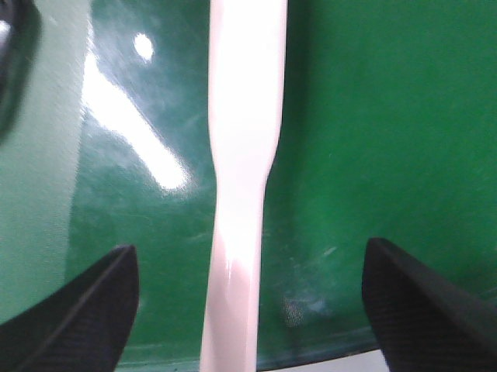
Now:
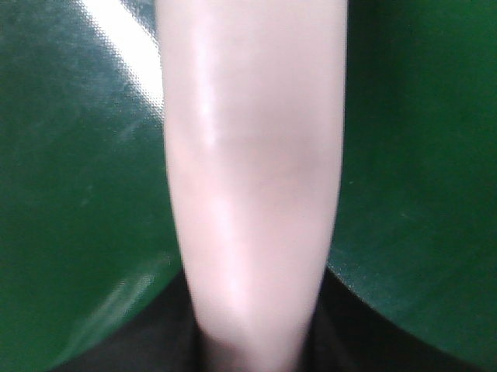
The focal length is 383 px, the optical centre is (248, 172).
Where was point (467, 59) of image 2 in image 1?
[395, 83]
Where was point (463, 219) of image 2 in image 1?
[401, 182]
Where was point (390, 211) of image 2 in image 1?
[355, 176]
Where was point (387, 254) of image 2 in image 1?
[354, 206]
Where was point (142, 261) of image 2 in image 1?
[187, 212]
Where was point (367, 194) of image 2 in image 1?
[340, 165]
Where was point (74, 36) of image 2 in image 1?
[159, 61]
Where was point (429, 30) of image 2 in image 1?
[372, 66]
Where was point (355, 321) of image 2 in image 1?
on the gripper
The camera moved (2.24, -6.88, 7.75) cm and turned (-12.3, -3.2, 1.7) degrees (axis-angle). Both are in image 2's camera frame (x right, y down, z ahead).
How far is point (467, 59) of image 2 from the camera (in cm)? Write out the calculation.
Match in image 1: (395, 83)
Lens distortion: small
With the camera's turn undone = (395, 83) rotated by (12.3, 3.2, -1.7) degrees = (429, -19)
Parallax in y = -19 - 59 = -78 px
Pixels from centre = -19 - 172 = -191 px
Depth = (focal length × move down - pixels from centre × move ahead) / parallax = (383 × (-6.88) - (-191) × 7.75) / (-78) = (-2635.04 - (-1480.25)) / (-78) = -1154.79 / (-78) = 14.8 cm
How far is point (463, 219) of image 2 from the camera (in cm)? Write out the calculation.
Match in image 1: (401, 182)
Lens distortion: small
With the camera's turn undone = (401, 182) rotated by (12.3, 3.2, -1.7) degrees = (429, 93)
Parallax in y = 93 - 219 = -126 px
Pixels from centre = 93 - 172 = -79 px
Depth = (focal length × move down - pixels from centre × move ahead) / parallax = (383 × (-6.88) - (-79) × 7.75) / (-126) = (-2635.04 - (-612.25)) / (-126) = -2022.79 / (-126) = 16.1 cm
